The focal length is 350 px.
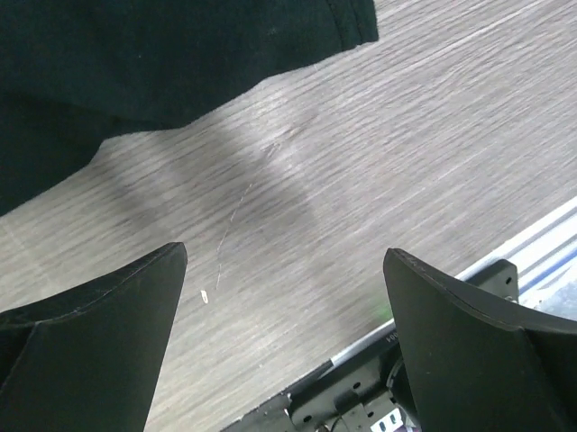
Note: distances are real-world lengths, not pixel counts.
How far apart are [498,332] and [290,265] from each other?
0.432 feet

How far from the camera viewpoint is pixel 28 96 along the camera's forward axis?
11.4cm

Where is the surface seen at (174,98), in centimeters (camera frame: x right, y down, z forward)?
(-4.3, -4.3, 13.0)

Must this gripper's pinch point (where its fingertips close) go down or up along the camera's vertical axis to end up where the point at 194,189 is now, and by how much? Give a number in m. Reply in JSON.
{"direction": "up", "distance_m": 0.030}

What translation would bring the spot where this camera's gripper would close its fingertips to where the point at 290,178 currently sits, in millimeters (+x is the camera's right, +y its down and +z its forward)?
(3, -36, 26)

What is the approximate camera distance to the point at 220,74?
0.131 meters

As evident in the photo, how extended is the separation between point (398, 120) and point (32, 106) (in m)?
0.160

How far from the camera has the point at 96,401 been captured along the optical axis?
0.083 meters

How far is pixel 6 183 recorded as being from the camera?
0.124 meters

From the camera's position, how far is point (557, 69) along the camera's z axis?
0.707 ft

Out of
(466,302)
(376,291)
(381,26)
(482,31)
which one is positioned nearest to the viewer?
(466,302)

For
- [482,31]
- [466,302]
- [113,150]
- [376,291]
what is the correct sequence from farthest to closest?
[376,291]
[482,31]
[113,150]
[466,302]

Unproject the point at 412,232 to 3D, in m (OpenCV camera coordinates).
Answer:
(0.077, 0.011, 0.221)

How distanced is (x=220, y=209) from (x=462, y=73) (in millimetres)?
148

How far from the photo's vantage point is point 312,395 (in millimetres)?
236

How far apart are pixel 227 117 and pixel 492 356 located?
12.8 centimetres

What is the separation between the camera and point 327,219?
0.632 feet

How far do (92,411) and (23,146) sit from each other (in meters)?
0.091

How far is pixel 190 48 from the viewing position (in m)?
0.126

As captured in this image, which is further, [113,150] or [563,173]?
[563,173]

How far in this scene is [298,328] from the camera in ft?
0.703

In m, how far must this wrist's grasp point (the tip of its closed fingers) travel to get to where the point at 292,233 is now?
0.039

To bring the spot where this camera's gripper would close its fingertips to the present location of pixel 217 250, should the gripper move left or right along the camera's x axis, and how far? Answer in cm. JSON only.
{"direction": "left", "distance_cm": 3.3}

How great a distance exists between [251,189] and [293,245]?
4.1cm

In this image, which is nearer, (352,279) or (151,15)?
(151,15)

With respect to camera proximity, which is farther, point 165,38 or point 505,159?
point 505,159

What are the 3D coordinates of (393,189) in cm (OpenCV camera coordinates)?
(5.9, -1.5, 20.2)
